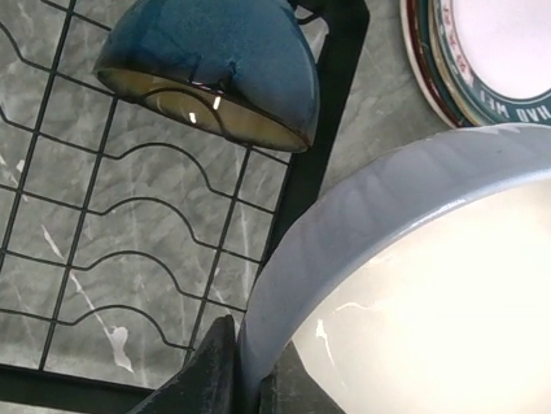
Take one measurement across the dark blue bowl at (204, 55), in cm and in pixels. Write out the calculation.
True size ~ 10.1 cm
Opposite edges: (124, 17), (318, 85)
Size in the image = sqrt((318 - 124)**2 + (85 - 17)**2) = 206 px
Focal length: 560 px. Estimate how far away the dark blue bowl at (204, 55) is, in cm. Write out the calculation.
Distance from the camera = focal length * true size / size in the image = 560 * 10.1 / 206 = 27.5 cm
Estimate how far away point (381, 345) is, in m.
0.167
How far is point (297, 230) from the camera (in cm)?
11.4
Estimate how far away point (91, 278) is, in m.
0.367
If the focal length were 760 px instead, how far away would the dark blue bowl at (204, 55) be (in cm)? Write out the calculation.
Distance from the camera = focal length * true size / size in the image = 760 * 10.1 / 206 = 37.3 cm
